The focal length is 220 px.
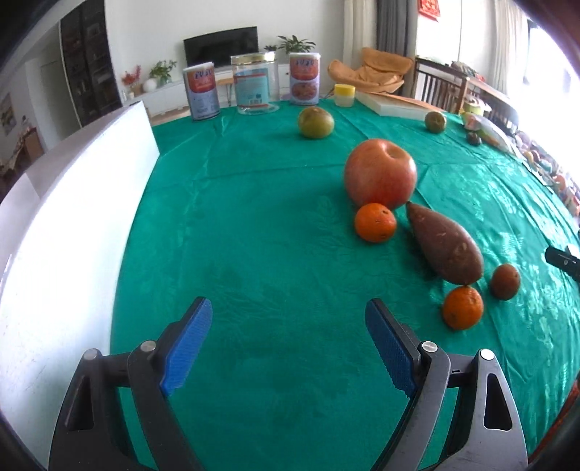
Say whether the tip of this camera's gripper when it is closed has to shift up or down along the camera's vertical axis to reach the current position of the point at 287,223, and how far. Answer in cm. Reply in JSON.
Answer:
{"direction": "up", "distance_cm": 4.9}

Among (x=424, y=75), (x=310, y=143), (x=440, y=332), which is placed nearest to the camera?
(x=440, y=332)

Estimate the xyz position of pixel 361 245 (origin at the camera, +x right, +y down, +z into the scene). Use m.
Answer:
(0.059, 0.004, 0.172)

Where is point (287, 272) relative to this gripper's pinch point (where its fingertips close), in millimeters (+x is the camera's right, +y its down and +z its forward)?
(0, -12, 28)

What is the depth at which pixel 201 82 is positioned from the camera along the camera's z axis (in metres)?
0.326

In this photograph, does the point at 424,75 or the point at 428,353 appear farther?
the point at 424,75

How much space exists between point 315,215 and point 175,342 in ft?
0.501

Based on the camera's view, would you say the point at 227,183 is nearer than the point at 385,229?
No

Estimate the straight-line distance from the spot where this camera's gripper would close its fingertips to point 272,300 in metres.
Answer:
0.018

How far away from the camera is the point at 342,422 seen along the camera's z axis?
9.1 centimetres

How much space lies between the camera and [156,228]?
0.629 feet

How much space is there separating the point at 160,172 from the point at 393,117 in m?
0.454

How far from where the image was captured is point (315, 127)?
0.275 m

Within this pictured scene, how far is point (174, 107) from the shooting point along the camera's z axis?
211.4cm

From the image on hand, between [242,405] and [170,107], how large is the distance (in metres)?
2.980

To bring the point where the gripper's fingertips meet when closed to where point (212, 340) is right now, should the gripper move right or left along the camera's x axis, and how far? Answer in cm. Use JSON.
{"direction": "left", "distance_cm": 4.7}

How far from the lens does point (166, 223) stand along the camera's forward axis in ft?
0.643

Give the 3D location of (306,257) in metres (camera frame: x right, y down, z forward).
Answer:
(0.014, 0.013, 0.166)

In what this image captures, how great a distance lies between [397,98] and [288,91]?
7.801 feet

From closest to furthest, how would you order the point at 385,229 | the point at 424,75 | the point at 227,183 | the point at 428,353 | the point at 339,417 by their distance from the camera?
1. the point at 428,353
2. the point at 339,417
3. the point at 385,229
4. the point at 227,183
5. the point at 424,75

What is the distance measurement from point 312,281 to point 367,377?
0.075 meters

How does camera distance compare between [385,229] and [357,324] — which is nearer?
[357,324]

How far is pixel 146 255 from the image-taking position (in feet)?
0.560

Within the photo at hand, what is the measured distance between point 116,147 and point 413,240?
30.1 cm

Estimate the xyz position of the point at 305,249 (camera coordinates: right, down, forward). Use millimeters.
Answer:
(14, 7, 171)

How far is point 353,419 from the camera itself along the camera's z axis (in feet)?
0.303

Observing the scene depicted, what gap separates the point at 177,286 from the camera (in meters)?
0.152
